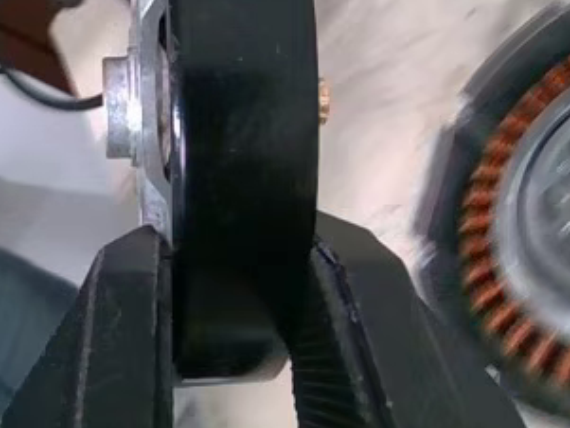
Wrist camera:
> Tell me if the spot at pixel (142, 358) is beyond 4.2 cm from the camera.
yes
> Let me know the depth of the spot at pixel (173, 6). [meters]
0.079 m
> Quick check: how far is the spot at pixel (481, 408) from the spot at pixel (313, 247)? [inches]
1.0 in
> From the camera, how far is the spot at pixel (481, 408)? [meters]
0.067 m
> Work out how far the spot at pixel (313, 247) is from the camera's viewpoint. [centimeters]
8.4 cm
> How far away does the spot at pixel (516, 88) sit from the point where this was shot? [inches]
7.5 in
